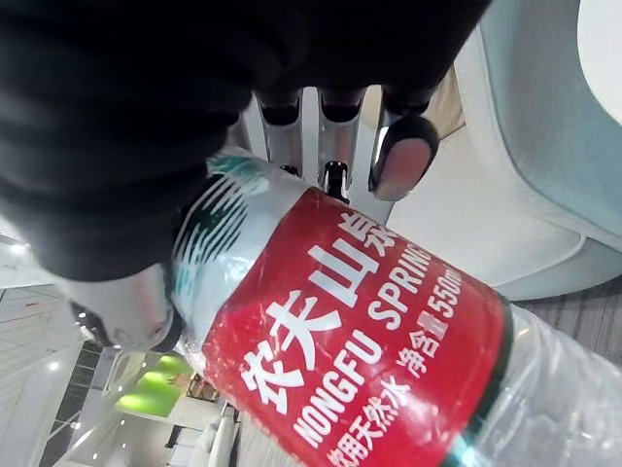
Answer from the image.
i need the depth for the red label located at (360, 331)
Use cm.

about 6.5 cm

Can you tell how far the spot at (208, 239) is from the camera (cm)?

about 7.6 cm

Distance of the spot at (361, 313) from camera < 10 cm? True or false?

true

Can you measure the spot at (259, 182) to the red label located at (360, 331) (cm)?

about 4.8 cm

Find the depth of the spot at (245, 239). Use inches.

about 2.9 in

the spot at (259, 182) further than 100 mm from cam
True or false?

false

